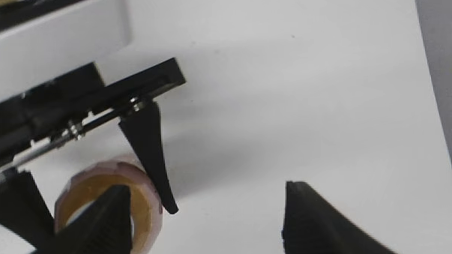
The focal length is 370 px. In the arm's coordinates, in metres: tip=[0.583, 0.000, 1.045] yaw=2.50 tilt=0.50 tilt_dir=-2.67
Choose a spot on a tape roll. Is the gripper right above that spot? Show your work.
Tape roll: at (96, 180)
Going straight down, the gripper lands at: (163, 176)
Error right in the image: about -0.040 m
Error up in the image: about 0.000 m
Image right, in the arm's axes = (cos(yaw), sin(yaw)) = (cos(2.50), sin(2.50)) = (-0.801, 0.598)
Image up, in the arm's axes = (-sin(yaw), cos(yaw)) = (-0.598, -0.801)
Move = error right * image right + error up * image up = -0.040 * (-0.801, 0.598) + 0.000 * (-0.598, -0.801) = (0.032, -0.024) m
New position = tip + move = (0.583, 0.000) + (0.032, -0.024) = (0.615, -0.024) m
Length of the move = sqrt(0.032^2 + (-0.024)^2) = 0.040 m
Lined up (within 0.02 m)? 0.040 >= 0.02, so no
